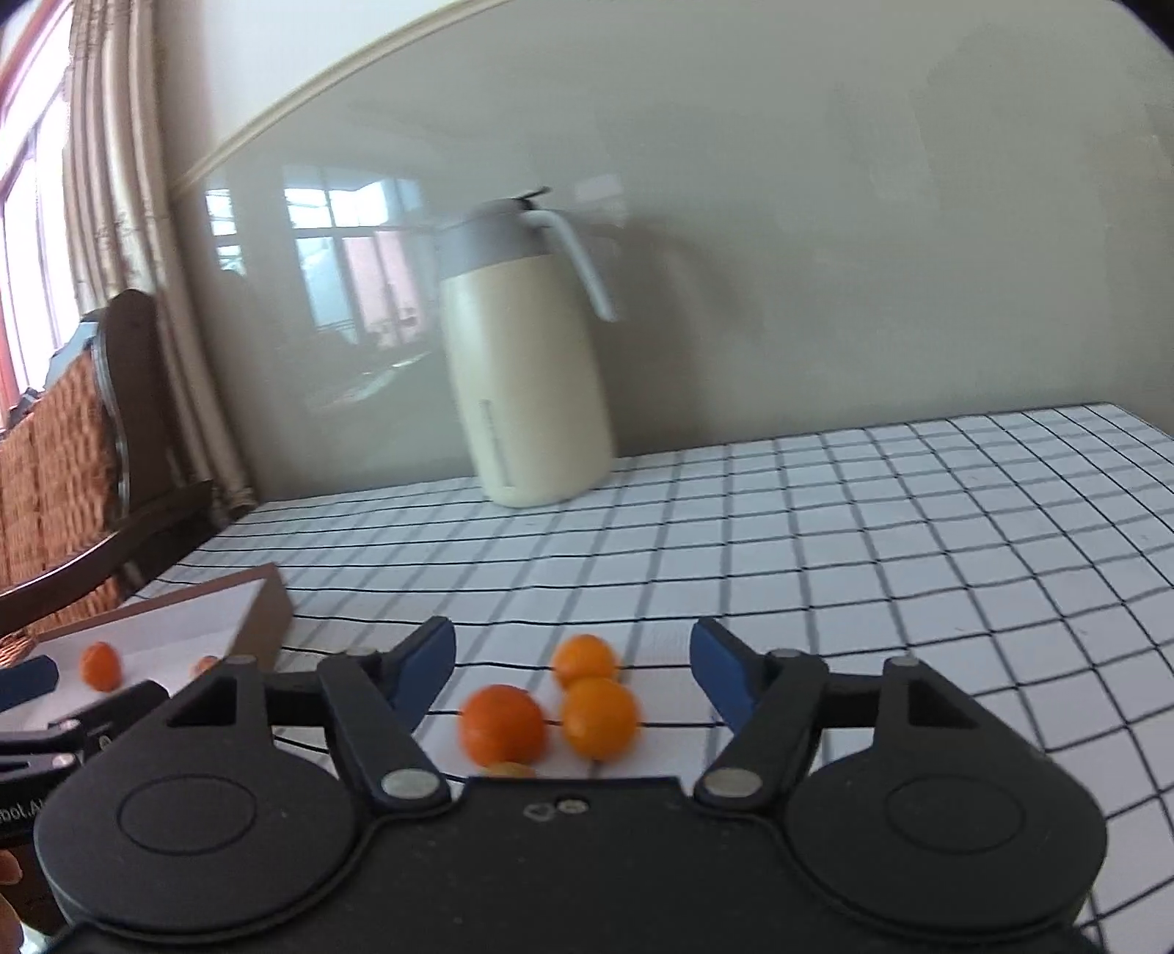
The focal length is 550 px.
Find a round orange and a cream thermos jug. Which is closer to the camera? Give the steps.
Round orange: pixel (585, 657), depth ≈ 24.5 cm
Cream thermos jug: pixel (527, 389), depth ≈ 45.3 cm
Depths: 24.5 < 45.3
Closer to the camera: round orange
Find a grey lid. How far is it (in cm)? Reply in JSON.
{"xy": [486, 236], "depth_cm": 41.6}
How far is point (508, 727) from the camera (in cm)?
20.9
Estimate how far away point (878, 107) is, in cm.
37.4
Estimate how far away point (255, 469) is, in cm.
77.2
